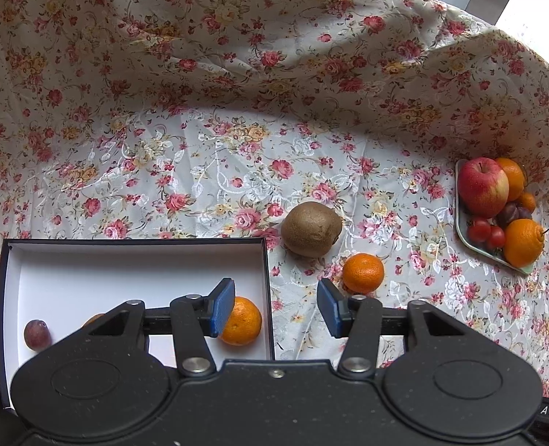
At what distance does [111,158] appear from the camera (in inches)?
11.71

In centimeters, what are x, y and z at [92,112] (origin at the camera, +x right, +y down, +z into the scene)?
(-26.3, -15.9, 30.5)

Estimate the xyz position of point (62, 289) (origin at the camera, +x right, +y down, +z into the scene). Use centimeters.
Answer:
(-23.3, 7.3, 22.5)

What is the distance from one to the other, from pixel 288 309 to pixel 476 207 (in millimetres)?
254

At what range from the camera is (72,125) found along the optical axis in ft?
0.972

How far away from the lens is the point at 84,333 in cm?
6.3

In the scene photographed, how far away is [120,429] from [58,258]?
294 millimetres

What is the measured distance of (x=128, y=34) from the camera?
0.765ft

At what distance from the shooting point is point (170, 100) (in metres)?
0.330

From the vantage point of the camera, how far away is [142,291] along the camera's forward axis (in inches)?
9.26

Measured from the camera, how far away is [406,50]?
237mm

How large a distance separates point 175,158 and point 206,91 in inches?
4.32

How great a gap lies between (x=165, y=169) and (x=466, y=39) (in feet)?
1.271

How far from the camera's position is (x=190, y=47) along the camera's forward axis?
27.6cm

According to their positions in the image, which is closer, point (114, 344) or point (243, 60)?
point (114, 344)

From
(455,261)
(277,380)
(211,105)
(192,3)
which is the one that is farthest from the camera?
(211,105)

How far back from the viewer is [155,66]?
0.281m

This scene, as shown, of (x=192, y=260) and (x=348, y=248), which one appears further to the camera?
(x=348, y=248)

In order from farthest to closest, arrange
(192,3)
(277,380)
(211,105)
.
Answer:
(211,105) > (192,3) > (277,380)

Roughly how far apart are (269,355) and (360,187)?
20.4cm

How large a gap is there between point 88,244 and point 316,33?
0.328 m

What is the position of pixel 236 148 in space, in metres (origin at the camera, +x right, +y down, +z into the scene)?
(-0.044, -0.087, 0.308)

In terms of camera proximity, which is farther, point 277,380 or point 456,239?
point 456,239
